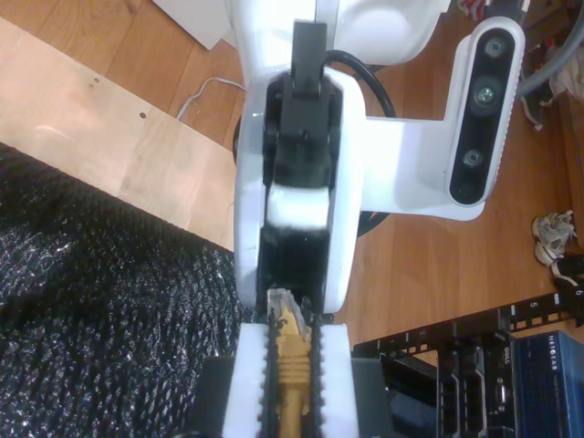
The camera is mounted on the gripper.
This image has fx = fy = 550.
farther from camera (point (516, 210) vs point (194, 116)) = Point (516, 210).
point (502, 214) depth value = 2.7m.
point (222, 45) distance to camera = 2.0m.
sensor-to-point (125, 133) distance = 0.7m.
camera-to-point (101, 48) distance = 1.7m.
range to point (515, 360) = 0.5m.
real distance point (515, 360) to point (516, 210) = 2.5m.
